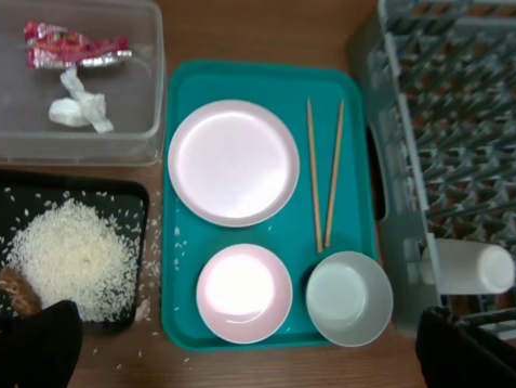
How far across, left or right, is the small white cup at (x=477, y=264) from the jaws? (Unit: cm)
right 26.6cm
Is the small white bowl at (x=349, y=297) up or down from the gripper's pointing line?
down
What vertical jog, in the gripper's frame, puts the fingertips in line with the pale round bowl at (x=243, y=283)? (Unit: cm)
down 24.0cm
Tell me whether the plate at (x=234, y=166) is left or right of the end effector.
left
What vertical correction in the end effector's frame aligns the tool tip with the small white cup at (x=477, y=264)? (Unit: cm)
down 18.1cm
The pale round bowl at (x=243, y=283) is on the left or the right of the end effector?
left
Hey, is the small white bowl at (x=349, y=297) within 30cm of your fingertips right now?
no
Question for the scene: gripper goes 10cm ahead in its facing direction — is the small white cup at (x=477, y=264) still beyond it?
yes
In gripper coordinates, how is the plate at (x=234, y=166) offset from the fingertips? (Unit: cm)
left 2.6cm; down 11.4cm; forward 40.8cm
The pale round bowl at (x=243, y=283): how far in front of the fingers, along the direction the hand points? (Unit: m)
0.301m
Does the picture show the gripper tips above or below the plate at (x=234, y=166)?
below
